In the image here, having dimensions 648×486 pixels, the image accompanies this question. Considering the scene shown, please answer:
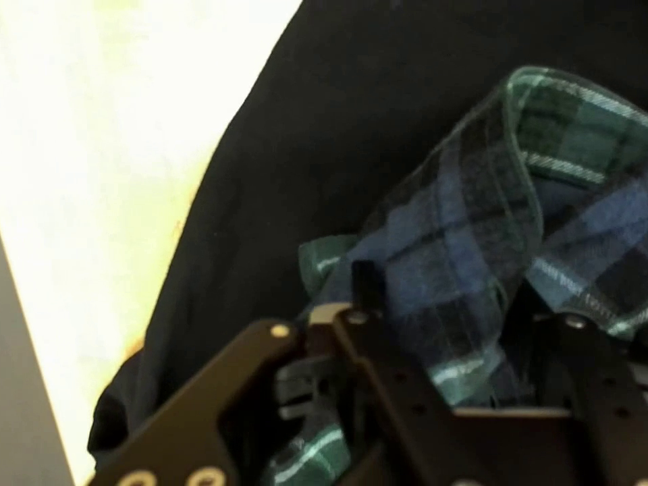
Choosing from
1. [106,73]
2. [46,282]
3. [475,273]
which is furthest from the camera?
[46,282]

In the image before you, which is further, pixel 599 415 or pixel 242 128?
pixel 242 128

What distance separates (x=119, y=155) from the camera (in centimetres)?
25.8

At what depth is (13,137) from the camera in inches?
10.81

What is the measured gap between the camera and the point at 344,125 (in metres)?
0.213

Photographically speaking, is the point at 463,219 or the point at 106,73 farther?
the point at 106,73

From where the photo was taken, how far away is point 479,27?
184 mm

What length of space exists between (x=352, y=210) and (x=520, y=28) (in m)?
0.098

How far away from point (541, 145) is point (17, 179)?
0.271 meters

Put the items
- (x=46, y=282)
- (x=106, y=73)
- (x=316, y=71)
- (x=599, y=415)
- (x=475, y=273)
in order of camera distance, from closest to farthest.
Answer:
(x=599, y=415) → (x=475, y=273) → (x=316, y=71) → (x=106, y=73) → (x=46, y=282)

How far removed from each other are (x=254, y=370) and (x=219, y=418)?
0.015 metres

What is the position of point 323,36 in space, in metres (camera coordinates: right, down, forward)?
(0.000, -0.085, 0.203)

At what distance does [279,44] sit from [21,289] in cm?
22.3

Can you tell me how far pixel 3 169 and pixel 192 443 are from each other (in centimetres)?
26.4

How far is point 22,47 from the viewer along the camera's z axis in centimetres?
25.4

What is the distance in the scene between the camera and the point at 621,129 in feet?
0.531

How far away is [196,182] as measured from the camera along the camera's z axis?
250mm

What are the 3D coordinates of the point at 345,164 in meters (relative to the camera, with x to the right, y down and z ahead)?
(0.010, -0.035, 0.218)

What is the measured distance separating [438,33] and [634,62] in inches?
2.79

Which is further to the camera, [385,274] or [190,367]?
[190,367]

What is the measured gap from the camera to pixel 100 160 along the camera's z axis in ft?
0.861

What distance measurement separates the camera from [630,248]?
0.155m

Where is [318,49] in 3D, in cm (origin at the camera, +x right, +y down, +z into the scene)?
(-0.2, -8.0, 20.6)
